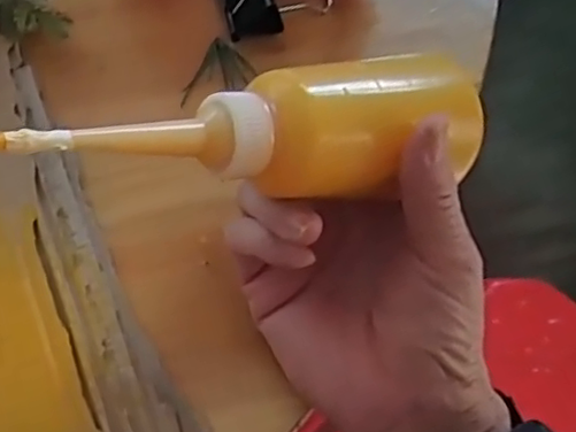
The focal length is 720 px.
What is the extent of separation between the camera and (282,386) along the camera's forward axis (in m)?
0.30

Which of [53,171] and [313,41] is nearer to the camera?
[53,171]

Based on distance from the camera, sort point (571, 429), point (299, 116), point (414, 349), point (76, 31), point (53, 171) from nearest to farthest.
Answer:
point (299, 116), point (414, 349), point (53, 171), point (76, 31), point (571, 429)

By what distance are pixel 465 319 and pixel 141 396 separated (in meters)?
0.12

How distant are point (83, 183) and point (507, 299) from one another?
44.7cm

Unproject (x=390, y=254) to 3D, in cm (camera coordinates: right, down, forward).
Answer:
(3.9, 1.5, 29.8)

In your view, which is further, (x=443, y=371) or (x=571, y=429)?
(x=571, y=429)

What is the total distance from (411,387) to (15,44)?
0.24 meters

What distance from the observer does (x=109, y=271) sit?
1.007ft

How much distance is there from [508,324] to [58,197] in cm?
46.2

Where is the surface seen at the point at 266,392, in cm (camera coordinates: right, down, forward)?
(-1.0, 7.1, 29.8)

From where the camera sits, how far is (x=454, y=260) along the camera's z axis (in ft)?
0.88

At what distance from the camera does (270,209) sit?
0.883 feet

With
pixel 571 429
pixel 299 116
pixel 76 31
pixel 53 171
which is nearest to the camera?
pixel 299 116

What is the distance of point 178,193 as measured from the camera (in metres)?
0.34

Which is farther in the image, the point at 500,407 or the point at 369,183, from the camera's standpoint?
the point at 500,407

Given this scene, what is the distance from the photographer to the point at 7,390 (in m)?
0.27

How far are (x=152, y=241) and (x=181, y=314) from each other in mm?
36

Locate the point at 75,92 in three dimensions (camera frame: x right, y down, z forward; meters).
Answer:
(-0.106, -0.062, 0.348)

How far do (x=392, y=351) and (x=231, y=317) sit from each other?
0.07 m

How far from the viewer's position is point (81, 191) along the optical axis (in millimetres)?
323

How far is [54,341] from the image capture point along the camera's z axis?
284 millimetres

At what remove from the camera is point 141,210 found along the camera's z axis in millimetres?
326
